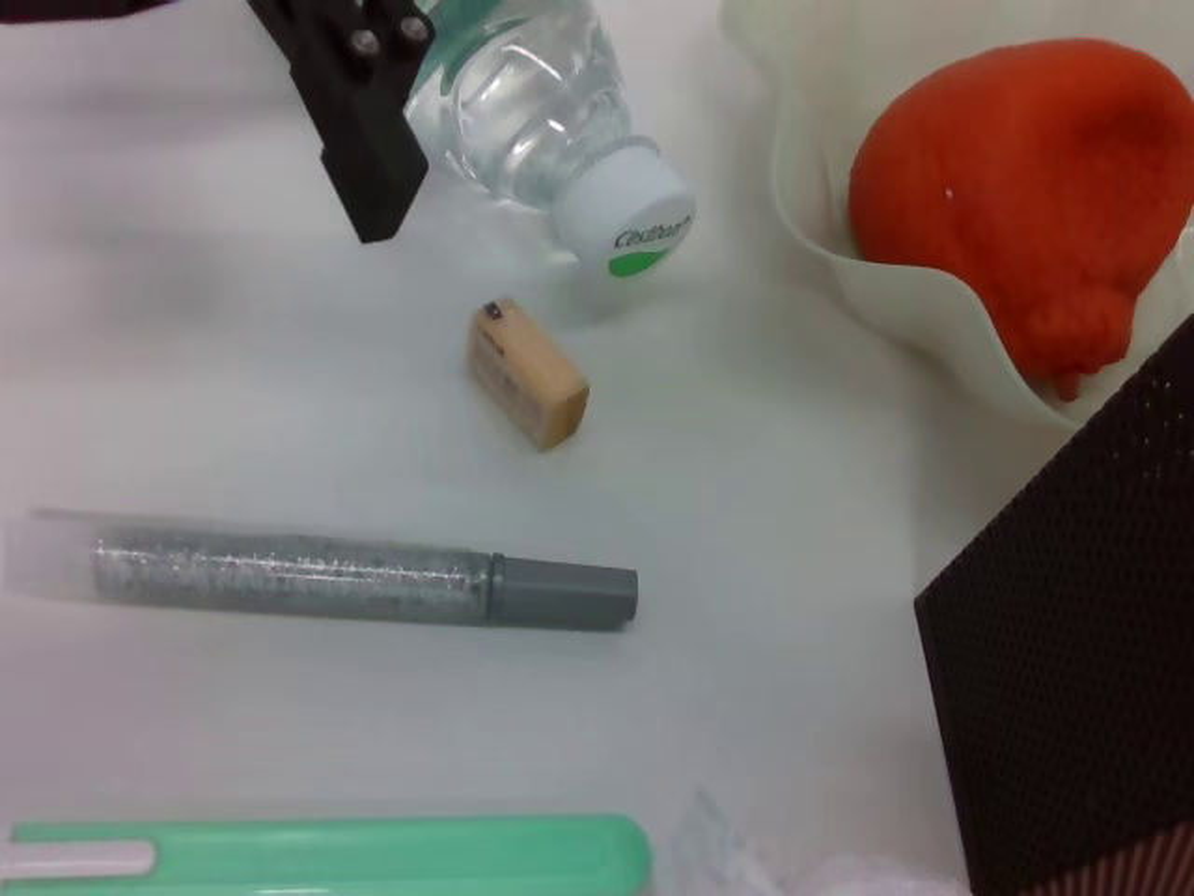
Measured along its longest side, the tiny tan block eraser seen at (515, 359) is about 35 millimetres.
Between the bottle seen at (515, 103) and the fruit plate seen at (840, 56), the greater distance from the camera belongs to the fruit plate.
